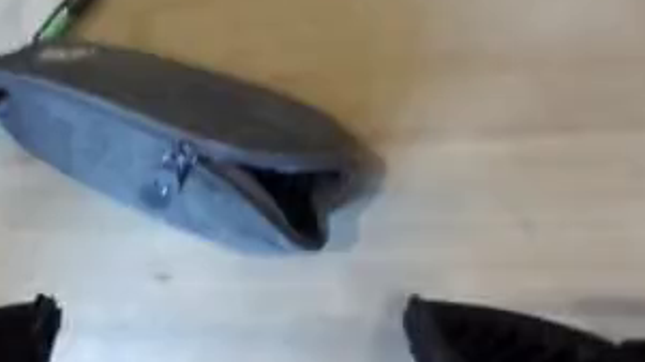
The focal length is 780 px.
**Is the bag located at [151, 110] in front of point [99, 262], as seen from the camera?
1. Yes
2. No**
1

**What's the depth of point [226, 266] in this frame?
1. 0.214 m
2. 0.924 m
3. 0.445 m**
3

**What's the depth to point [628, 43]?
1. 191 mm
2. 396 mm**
2

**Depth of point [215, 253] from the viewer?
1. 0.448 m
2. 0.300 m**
1

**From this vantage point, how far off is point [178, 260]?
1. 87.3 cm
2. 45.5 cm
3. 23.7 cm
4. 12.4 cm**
2

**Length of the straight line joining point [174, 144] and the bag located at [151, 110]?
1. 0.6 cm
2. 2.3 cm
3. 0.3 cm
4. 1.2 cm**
2

